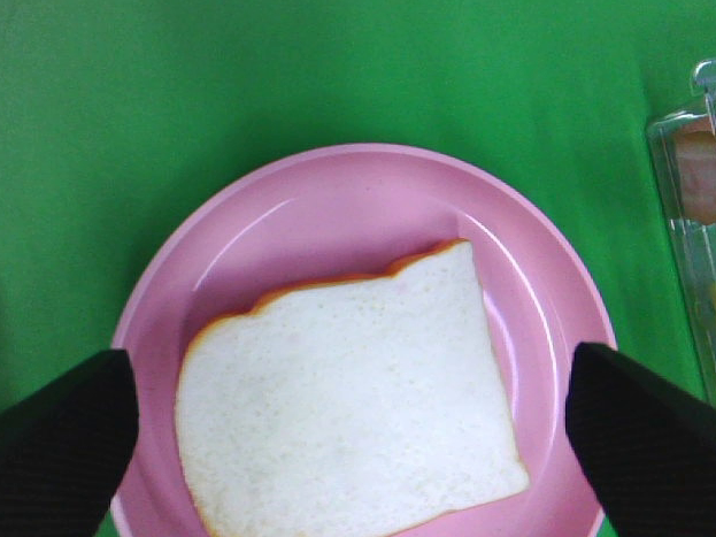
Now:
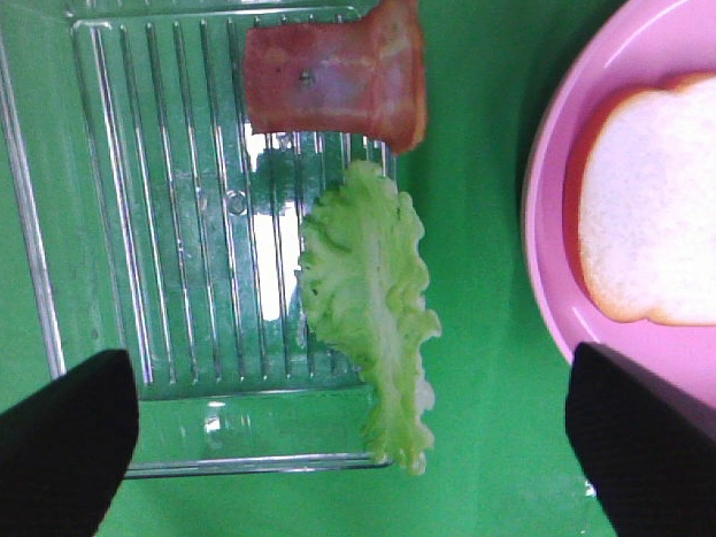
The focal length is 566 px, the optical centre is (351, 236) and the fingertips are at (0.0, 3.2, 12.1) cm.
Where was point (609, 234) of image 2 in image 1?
[221, 474]
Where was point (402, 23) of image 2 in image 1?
out of view
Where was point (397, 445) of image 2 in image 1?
out of view
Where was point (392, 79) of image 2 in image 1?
out of view
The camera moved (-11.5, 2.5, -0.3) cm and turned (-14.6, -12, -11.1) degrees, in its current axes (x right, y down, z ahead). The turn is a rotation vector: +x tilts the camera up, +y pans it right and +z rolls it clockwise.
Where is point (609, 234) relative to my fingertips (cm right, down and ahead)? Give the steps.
Match in image 1: (221, 474)
Lens distortion: small
With the camera's turn undone = (221, 474) rotated by (14.6, 12, 11.1) degrees = (320, 298)
Shift in x = 320 − 609 = -289 px
Pixels from centre = 320 − 351 = -31 px
Depth = (focal length × move right − pixels from centre × move ahead) / shift = (566 × (-11.5) − (-31) × (-0.3)) / (-289) = (-6509 − 9.3) / (-289) = -6518.3 / (-289) = 22.6 cm
Right of the camera = (x − centre x) × depth / focal length = (609 − 351) × 22.6 / 566 = 10.3 cm
Down from the camera = (y − centre y) × depth / focal length = (234 − 236) × 22.6 / 566 = -0.1 cm
From the fingertips = (right, down, depth) − fingertips = (10.3, -0.1, 22.6) − (0.0, 3.2, 12.1) = (10.3, -3.3, 10.5) cm
Between the fingers? no
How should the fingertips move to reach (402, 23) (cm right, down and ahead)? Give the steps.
Match in image 1: out of view, so can't triangulate
Depth by eye ≈ 16.1 cm
Right of the camera = (x − centre x) × depth / focal length = (402 − 351) × 16.1 / 566 = 1.5 cm
Down from the camera = (y − centre y) × depth / focal length = (23 − 236) × 16.1 / 566 = -6.1 cm
From the fingertips = (right, down, depth) − fingertips = (1.5, -6.1, 16.1) − (0.0, 3.2, 12.1) = (1.5, -9.3, 4.0) cm
Between the fingers? no
